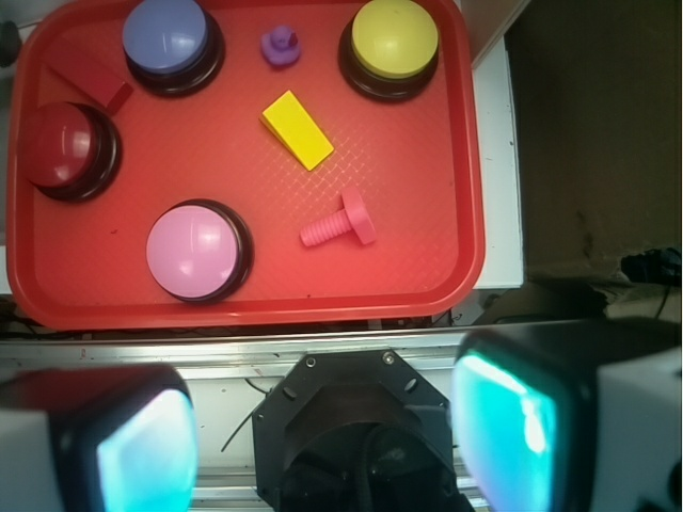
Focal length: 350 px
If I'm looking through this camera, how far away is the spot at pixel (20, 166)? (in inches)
Around 11in.

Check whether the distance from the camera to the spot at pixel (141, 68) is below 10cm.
No.

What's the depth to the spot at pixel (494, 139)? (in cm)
Around 31cm.

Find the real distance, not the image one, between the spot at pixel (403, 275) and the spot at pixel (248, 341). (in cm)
Around 14cm.

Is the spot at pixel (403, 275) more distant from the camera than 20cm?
Yes.

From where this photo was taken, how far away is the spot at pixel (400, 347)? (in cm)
Around 28cm.

